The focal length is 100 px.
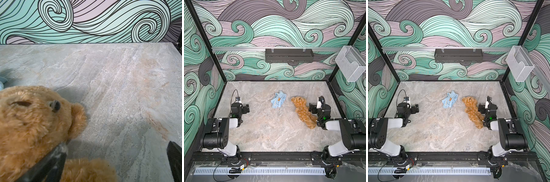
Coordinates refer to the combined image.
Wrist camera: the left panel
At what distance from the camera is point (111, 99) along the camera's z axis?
0.734 feet

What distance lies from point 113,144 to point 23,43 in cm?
51.5

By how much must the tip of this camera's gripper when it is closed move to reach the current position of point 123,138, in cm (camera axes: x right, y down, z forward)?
(3.4, 2.8, 7.8)

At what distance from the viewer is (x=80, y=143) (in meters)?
0.18

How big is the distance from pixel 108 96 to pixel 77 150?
11.4 centimetres

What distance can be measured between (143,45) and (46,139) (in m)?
0.38

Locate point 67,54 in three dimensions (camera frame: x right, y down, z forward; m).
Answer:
(-0.074, -0.114, 0.367)

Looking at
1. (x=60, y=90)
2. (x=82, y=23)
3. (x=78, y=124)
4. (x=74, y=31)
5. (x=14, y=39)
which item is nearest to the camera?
(x=78, y=124)

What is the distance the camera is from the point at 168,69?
9.78 inches

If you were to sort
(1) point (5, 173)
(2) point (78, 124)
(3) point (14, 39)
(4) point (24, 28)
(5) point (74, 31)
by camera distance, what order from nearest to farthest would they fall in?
(1) point (5, 173) → (2) point (78, 124) → (5) point (74, 31) → (4) point (24, 28) → (3) point (14, 39)

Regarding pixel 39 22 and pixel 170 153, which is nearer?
pixel 170 153

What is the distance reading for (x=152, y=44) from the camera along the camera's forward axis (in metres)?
0.34

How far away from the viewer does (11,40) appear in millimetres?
493

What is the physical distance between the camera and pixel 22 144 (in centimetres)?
11.2

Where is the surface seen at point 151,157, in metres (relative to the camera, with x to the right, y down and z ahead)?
(0.093, 0.098, 0.143)

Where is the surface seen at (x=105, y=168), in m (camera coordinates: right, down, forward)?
(0.019, 0.090, 0.126)

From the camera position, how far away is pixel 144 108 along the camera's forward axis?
0.20m

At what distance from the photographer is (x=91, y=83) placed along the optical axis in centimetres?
26.5

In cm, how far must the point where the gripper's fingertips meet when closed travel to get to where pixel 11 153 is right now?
9.1

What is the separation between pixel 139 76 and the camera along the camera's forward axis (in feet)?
0.83

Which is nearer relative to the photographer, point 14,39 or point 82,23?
point 82,23

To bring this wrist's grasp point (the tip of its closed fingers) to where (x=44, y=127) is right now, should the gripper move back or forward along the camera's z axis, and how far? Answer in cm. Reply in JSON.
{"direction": "forward", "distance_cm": 2.9}

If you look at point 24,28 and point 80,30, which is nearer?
point 80,30

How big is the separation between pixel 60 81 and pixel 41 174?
229 millimetres

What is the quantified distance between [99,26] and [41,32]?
225mm

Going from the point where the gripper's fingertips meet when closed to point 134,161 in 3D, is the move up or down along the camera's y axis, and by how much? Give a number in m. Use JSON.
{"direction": "down", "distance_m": 0.052}

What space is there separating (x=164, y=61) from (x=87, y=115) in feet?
0.89
